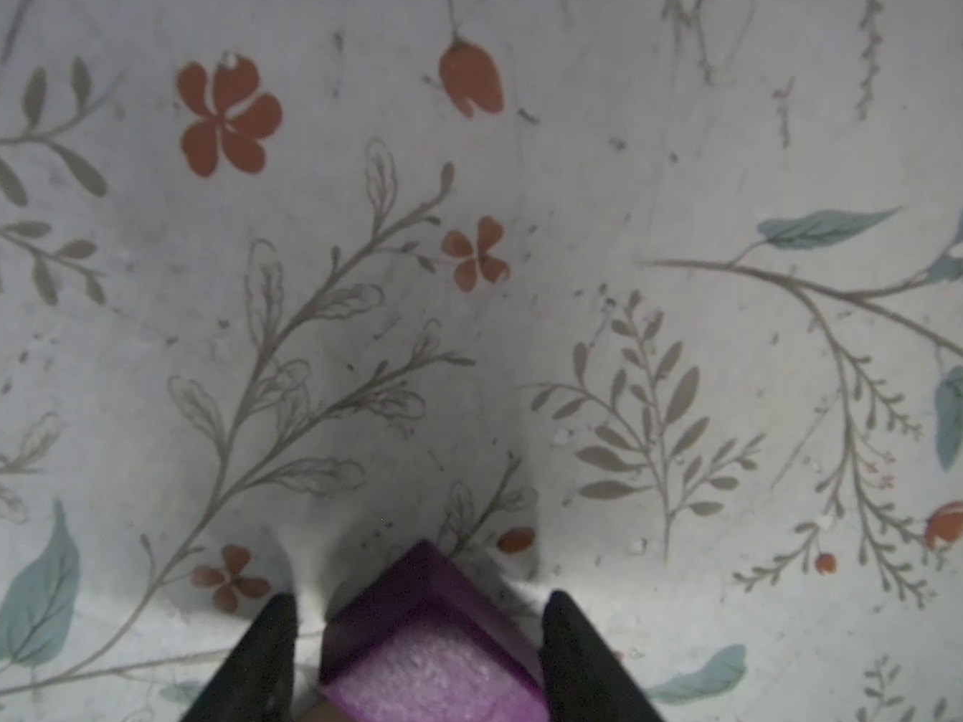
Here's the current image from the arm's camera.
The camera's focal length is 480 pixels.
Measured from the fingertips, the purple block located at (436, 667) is 10 mm away.
